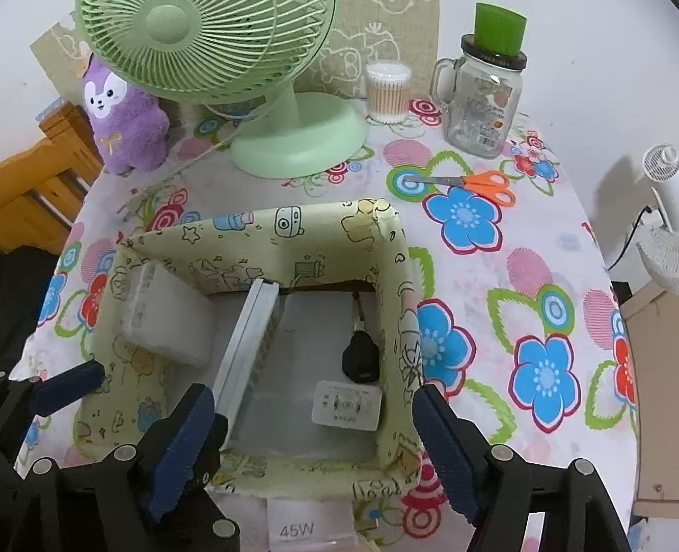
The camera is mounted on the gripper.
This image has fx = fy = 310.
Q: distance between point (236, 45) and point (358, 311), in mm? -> 224 mm.
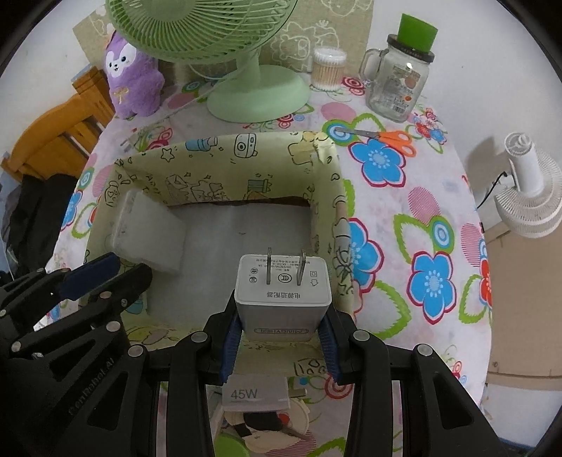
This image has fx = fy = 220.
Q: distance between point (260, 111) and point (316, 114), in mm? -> 85 mm.
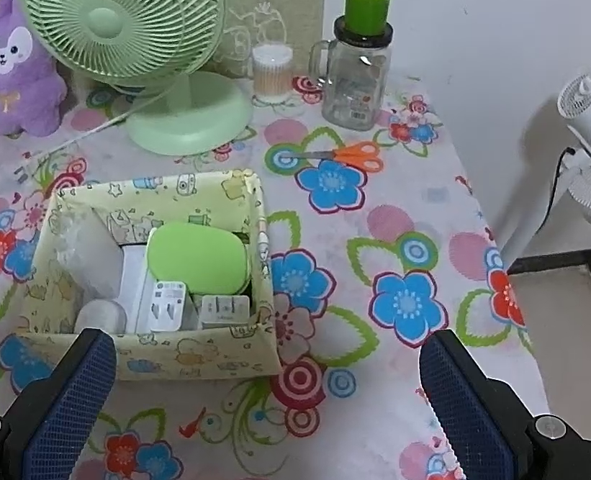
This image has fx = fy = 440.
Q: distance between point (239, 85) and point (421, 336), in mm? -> 447 mm.
